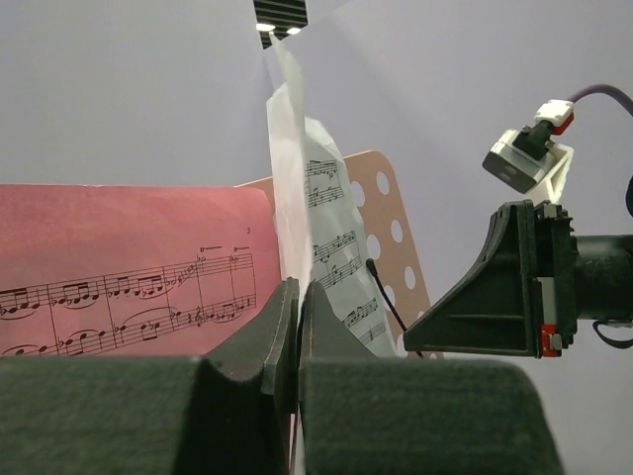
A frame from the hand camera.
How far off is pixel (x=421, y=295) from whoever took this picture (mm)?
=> 349
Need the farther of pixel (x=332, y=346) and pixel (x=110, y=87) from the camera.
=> pixel (x=110, y=87)
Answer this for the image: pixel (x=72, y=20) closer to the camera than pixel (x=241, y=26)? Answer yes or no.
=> Yes.
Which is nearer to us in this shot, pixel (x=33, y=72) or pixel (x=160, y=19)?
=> pixel (x=33, y=72)
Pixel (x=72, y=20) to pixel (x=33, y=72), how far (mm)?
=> 104
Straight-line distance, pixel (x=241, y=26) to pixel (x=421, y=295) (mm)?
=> 676
